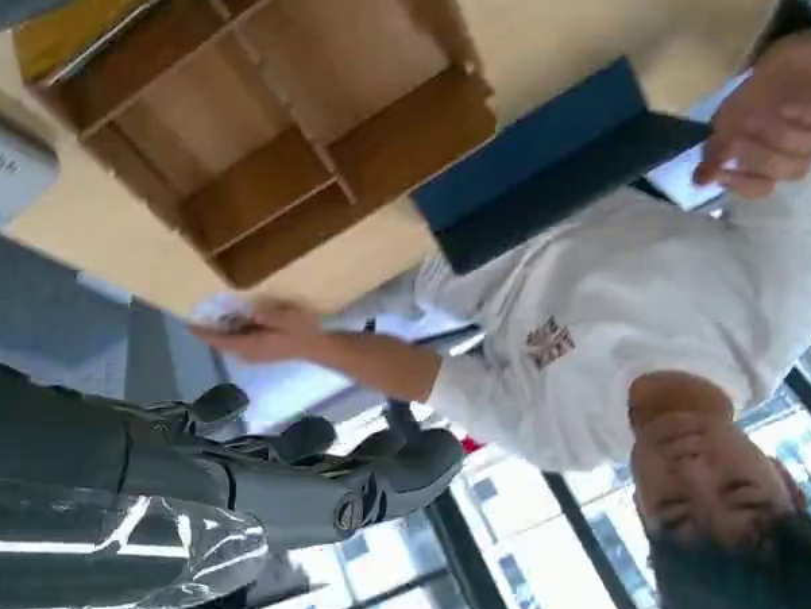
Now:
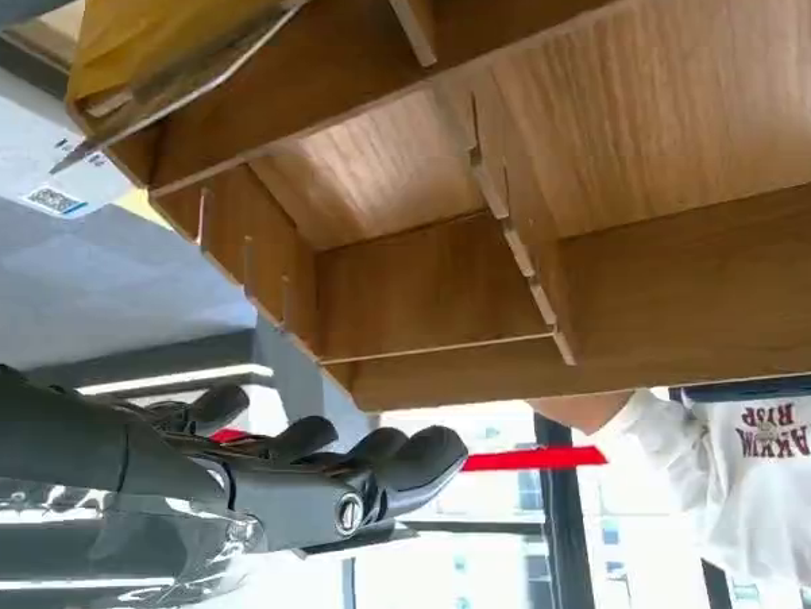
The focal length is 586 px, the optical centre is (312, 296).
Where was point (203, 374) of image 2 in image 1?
hidden
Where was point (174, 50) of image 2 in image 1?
[92, 34]
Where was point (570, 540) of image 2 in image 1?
[473, 571]
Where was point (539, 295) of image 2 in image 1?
[319, 149]
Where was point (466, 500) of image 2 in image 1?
[372, 573]
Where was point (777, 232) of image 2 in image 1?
[428, 103]
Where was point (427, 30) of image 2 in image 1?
[222, 1]
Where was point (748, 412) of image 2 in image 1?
[529, 337]
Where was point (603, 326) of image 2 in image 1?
[364, 177]
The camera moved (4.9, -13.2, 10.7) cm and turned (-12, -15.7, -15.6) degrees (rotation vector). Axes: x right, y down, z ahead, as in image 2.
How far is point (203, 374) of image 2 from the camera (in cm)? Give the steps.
Match in image 1: hidden, so can't triangulate
Depth: about 359.0 cm
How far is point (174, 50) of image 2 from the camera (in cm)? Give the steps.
Match in image 1: (92, 34)
Lens distortion: small
Without the rotation = (92, 34) rotated by (12, 15.7, 15.6) degrees = (344, -146)
Disparity in y = -146 - 50 = -196 px
Pixels from centre = -146 - 296 = -442 px
Depth = (focal length * move down - pixels from centre * move ahead) / disparity = (586 * (-13.2) - (-442) * 10.7) / (-196) = (-7735.2 - (-4729.4)) / (-196) = -3005.8 / (-196) = 15.3 cm
